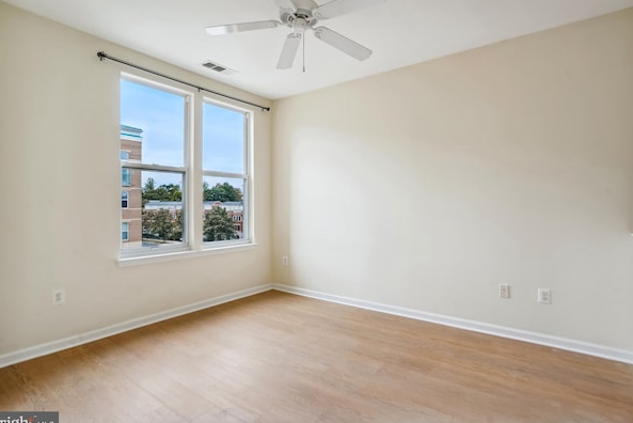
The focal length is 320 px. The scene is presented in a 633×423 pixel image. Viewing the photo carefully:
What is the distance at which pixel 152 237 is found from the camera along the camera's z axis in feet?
10.9

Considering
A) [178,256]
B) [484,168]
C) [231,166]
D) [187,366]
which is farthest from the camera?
[231,166]

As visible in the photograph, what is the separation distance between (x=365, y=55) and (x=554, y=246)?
2.13 meters

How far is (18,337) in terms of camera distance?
2454 mm

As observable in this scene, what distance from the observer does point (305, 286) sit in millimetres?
4155

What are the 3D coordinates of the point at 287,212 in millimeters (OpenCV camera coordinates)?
(-382, 7, 4351)

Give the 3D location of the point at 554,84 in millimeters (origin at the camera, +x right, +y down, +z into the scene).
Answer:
(1926, -1022, 2541)

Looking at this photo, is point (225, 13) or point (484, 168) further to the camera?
point (484, 168)

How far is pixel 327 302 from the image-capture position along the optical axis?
3845 mm

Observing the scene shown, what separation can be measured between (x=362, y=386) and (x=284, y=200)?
9.02ft

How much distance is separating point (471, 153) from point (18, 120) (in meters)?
3.66

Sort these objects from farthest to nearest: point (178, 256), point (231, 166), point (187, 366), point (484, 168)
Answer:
point (231, 166) > point (178, 256) > point (484, 168) > point (187, 366)

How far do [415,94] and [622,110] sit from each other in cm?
162

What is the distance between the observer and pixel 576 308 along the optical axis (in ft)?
8.12

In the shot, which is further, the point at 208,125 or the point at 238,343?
the point at 208,125

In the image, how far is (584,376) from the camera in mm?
2114

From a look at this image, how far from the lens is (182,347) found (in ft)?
8.71

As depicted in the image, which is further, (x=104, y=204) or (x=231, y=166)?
(x=231, y=166)

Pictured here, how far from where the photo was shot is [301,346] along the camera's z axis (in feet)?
8.72

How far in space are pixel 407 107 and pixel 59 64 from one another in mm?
3069

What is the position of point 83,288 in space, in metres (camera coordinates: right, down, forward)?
(-1.95, 0.65, 2.79)

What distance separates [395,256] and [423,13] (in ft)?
7.25

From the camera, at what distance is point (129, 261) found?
10.0 feet
